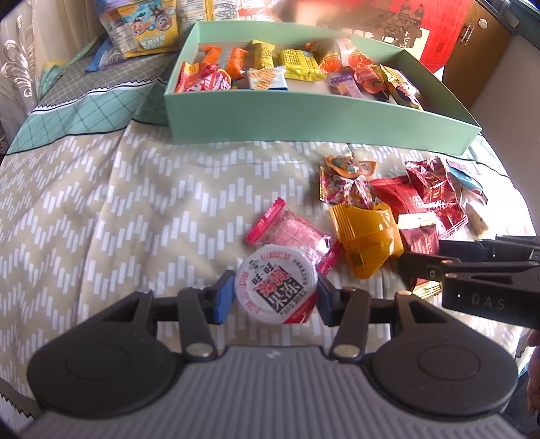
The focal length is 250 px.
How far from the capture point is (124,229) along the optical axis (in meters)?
0.179

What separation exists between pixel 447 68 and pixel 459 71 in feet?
0.325

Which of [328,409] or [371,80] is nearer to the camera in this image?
[328,409]

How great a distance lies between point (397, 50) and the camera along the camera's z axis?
0.358 meters

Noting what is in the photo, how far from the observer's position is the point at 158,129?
0.230 metres

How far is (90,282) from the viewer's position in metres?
0.151

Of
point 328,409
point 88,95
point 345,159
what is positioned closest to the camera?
point 328,409

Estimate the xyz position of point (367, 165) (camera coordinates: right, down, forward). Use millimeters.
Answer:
(92, -50, 226)

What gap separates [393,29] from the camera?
42.1 cm

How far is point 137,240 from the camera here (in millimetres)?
176

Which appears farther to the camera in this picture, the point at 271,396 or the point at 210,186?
the point at 210,186

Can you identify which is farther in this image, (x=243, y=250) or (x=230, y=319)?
(x=243, y=250)

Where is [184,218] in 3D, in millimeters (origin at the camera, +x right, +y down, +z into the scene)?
(-68, 1, 186)

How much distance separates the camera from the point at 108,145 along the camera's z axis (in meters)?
0.213

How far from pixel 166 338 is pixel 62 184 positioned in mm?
181

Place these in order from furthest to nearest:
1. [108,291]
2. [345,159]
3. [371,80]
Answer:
[371,80] → [345,159] → [108,291]

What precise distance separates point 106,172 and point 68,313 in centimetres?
13.2

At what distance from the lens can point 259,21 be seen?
307 millimetres

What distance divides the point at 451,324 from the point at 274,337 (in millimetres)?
118

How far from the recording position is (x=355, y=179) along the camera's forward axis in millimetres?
211

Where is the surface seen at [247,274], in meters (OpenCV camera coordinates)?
(-0.014, 0.031, 0.135)

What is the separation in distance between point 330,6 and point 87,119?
493mm

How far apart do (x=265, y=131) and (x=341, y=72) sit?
0.207 meters
